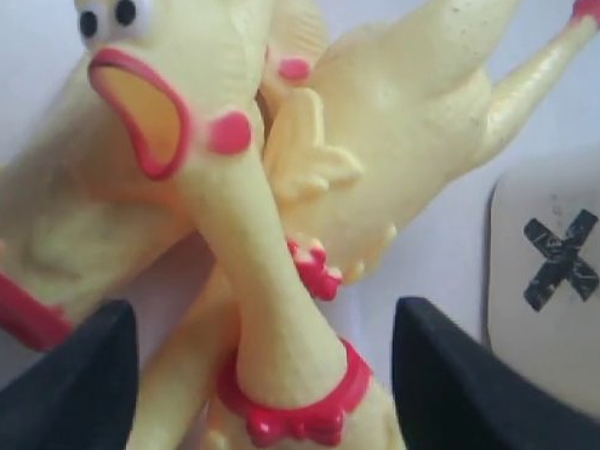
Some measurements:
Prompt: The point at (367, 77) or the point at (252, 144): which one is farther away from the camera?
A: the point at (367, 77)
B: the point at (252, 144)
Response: A

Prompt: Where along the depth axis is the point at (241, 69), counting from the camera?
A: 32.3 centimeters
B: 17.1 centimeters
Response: B

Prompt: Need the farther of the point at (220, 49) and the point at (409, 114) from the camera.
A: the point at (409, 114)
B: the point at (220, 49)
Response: A

